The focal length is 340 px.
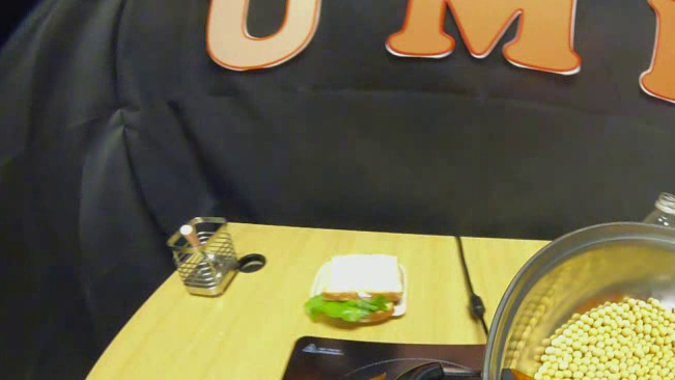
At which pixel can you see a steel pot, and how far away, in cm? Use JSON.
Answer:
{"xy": [605, 266], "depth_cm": 17.1}

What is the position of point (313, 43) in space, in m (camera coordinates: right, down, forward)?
(-0.067, -0.325, 0.598)

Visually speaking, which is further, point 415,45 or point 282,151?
point 282,151

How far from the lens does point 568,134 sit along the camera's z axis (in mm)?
512

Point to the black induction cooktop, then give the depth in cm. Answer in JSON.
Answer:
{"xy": [325, 359], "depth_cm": 30.2}

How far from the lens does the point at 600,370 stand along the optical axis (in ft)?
0.431

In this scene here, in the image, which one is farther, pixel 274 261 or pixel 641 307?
pixel 274 261

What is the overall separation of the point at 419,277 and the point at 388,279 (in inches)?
3.35

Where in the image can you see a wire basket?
[203, 255]

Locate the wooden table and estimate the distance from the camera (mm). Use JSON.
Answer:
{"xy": [190, 370], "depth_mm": 334}

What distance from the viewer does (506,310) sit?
0.132 metres

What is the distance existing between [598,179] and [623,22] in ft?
1.263

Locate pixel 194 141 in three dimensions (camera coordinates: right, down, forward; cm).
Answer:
(-36.6, -14.1, 77.3)

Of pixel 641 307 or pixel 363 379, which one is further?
pixel 363 379

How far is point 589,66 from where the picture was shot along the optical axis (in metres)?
0.442

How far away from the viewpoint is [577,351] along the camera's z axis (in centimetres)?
15.0

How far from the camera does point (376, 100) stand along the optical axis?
0.612 m

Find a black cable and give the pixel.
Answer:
(468, 276)

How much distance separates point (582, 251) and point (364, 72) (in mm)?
535

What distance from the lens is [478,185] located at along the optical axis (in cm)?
61.9

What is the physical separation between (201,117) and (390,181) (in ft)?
1.585

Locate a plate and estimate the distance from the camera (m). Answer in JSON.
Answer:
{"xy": [399, 305], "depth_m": 0.422}

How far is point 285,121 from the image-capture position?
0.685 meters
